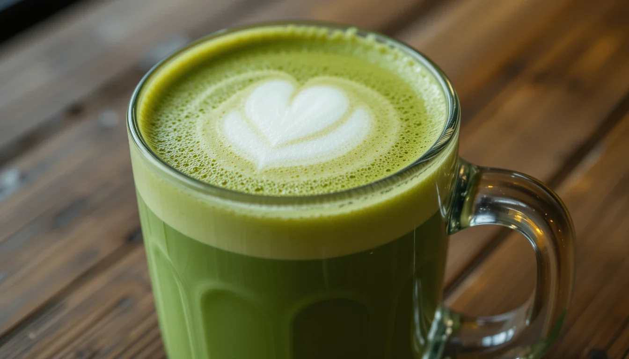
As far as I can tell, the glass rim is 0.251 m from the camera.
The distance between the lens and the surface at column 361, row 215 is 0.259 m.
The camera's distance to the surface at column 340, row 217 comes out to 0.258 m.
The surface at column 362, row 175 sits 0.275 m from the camera.
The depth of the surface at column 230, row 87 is 0.315 m.
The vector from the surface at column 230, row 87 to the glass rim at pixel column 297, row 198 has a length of 0.075 m.
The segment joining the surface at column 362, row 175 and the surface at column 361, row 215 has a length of 0.019 m.
